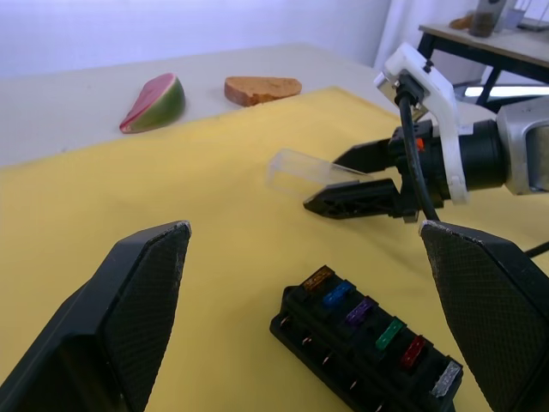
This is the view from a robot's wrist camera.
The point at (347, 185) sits 255 millimetres from the camera.
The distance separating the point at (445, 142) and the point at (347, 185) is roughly 73 millimetres.
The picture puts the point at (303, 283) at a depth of 183 millimetres.
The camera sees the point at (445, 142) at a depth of 210 millimetres.
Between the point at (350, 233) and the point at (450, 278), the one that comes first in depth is the point at (450, 278).
